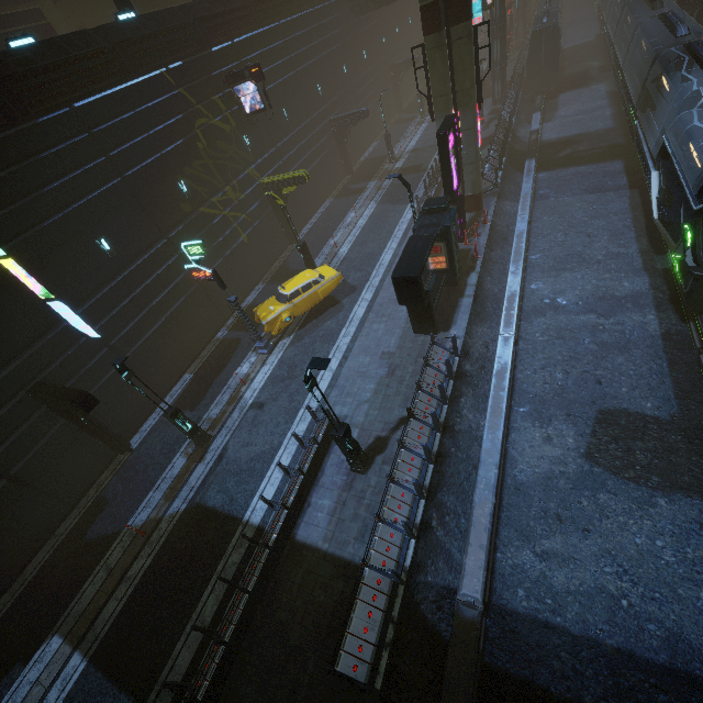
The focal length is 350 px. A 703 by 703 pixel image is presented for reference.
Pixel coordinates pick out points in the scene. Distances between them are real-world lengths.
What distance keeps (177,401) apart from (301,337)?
23.7 ft

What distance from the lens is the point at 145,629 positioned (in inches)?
432

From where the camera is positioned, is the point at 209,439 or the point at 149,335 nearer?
the point at 209,439

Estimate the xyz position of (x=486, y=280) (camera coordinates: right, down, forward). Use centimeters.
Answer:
(693, -365, 1811)

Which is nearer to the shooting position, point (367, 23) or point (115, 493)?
point (115, 493)

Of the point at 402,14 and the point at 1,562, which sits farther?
the point at 402,14

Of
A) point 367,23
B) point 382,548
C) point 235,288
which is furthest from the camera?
point 367,23

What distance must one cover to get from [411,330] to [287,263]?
12.7m

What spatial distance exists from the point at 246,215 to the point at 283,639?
22393mm

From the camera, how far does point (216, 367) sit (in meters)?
19.3

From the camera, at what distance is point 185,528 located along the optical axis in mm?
12992

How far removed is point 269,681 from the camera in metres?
9.12

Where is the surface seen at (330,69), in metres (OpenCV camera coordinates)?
(-1.90, -24.97, 31.16)

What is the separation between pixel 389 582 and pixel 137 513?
1068cm

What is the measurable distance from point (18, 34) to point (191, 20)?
1474 cm

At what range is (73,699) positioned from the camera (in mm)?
10266

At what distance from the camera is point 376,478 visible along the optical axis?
12039mm

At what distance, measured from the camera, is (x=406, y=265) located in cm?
1353

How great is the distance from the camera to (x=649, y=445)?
1113 centimetres

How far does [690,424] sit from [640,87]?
2335 cm

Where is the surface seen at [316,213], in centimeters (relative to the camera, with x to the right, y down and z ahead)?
(-296, -1178, 3003)

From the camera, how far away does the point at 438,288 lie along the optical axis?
16719mm

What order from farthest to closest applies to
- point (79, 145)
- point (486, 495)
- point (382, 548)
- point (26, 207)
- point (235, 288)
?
1. point (235, 288)
2. point (79, 145)
3. point (26, 207)
4. point (486, 495)
5. point (382, 548)
